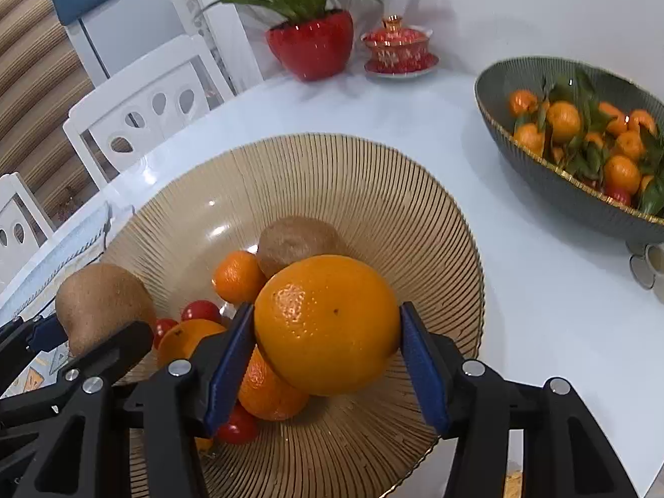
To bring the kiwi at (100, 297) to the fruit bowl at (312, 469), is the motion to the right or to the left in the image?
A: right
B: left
A
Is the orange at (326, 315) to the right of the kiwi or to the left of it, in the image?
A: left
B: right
B
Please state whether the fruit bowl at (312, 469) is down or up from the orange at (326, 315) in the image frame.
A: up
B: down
B
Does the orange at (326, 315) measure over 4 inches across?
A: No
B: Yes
A
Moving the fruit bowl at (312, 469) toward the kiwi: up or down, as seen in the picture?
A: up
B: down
A
